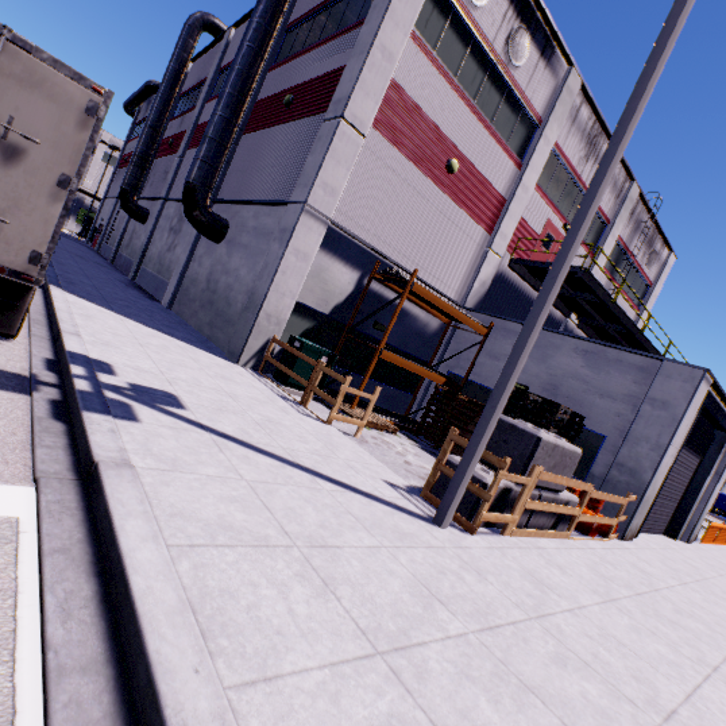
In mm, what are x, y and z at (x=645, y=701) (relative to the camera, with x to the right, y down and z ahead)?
(2663, 3193, 4155)

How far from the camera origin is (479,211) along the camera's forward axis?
1650 centimetres

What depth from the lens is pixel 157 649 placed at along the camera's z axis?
2.31m

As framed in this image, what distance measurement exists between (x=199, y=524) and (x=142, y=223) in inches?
1087

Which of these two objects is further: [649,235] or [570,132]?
[649,235]

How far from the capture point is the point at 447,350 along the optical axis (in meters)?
17.5

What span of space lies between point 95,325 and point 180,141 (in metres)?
21.4

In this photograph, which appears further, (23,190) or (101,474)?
(23,190)

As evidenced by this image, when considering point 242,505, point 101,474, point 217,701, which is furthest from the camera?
point 242,505

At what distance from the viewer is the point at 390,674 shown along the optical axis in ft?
9.76

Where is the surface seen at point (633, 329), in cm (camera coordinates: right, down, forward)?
(1240, -152, 2036)

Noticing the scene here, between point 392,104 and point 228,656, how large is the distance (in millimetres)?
14103

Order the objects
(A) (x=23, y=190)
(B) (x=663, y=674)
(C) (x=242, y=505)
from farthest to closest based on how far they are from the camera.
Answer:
(A) (x=23, y=190) > (B) (x=663, y=674) > (C) (x=242, y=505)

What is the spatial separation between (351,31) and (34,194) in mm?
11772

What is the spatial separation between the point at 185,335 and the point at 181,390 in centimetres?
660

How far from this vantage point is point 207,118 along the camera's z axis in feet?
74.6

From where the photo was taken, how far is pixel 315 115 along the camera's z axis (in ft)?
44.3

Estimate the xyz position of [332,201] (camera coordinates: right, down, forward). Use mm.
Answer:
(-891, -4638, 12441)

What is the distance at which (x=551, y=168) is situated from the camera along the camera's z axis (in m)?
18.5

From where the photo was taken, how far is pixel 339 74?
13088 mm

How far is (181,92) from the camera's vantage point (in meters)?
29.5

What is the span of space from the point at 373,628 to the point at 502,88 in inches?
692
